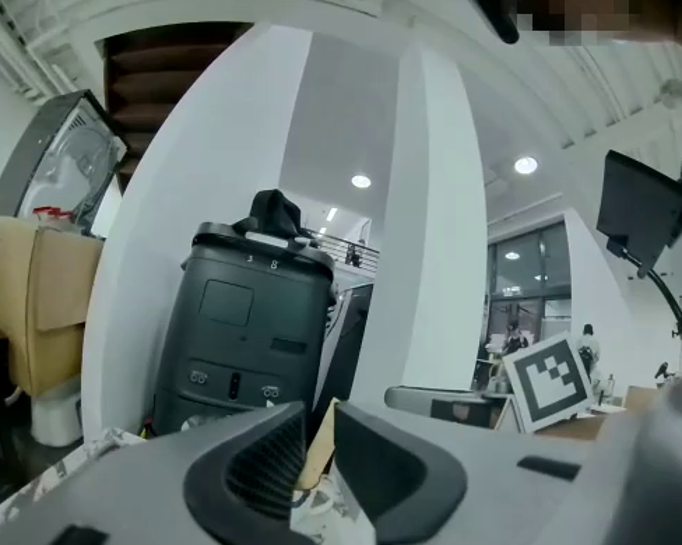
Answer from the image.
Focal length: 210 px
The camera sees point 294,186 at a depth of 6156 mm.
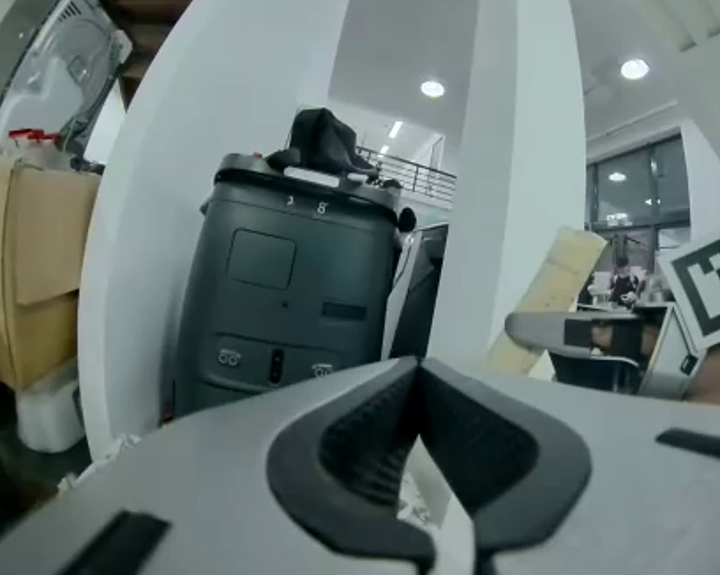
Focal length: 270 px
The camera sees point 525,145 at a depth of 368 mm.
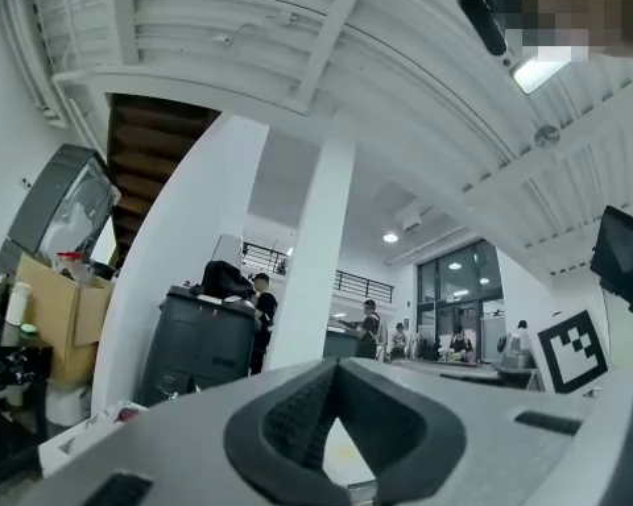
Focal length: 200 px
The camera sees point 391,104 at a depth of 1274 mm.
